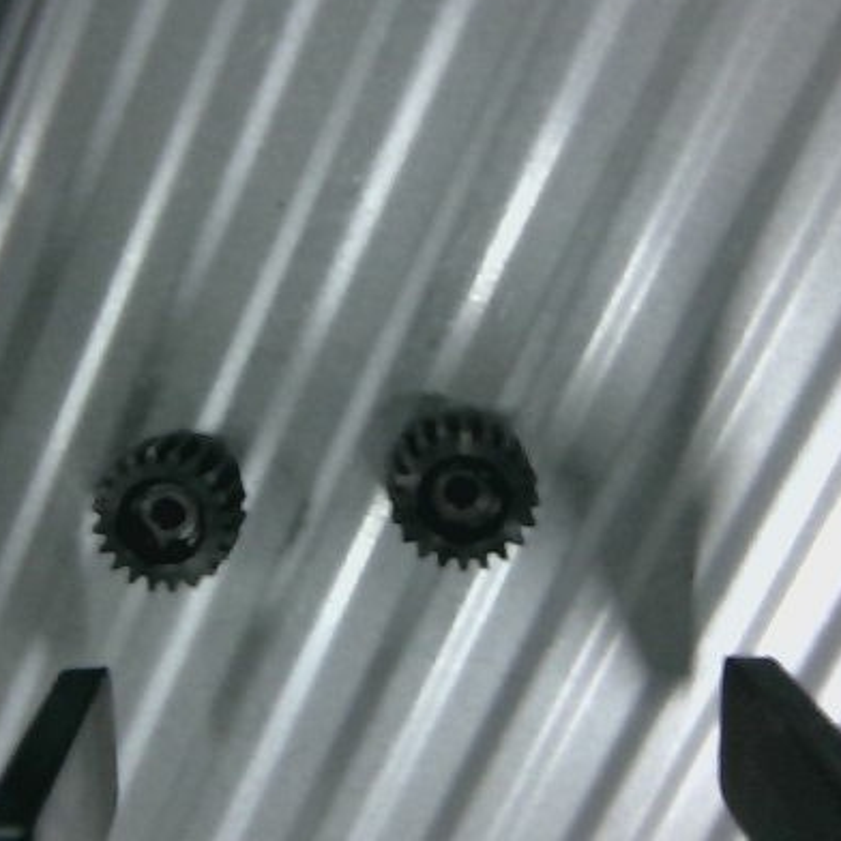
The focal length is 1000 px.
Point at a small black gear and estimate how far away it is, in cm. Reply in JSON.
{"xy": [168, 507], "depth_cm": 14.8}
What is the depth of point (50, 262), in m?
0.153
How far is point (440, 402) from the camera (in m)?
0.153
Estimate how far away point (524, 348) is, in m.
0.151
